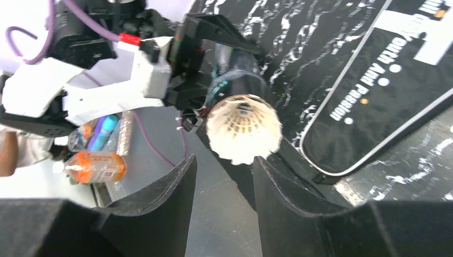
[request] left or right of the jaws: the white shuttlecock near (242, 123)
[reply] Right
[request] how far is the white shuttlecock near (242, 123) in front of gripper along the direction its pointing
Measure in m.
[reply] 0.065 m
